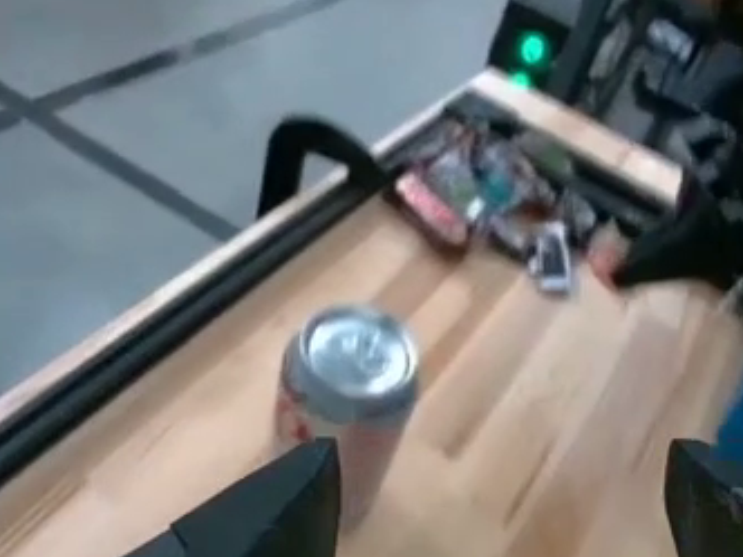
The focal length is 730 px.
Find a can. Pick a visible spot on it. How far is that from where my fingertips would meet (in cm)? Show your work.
Where the fingertips would meet: at (513, 478), depth ≈ 11.0 cm
Can: at (348, 388), depth ≈ 31.5 cm
Ahead = object depth − fingertip depth = 31.5 − 11.0 = 20.5 cm
Right of the fingertips ≈ -5.2 cm
Down from the fingertips ≈ -0.3 cm
Total distance = √(ahead² + right² + down²) = √(20.5² + (-5.2)² + (-0.3)²) = 21.2 cm
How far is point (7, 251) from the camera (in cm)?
161.5
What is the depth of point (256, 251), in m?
0.52
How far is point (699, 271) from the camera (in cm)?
41.8
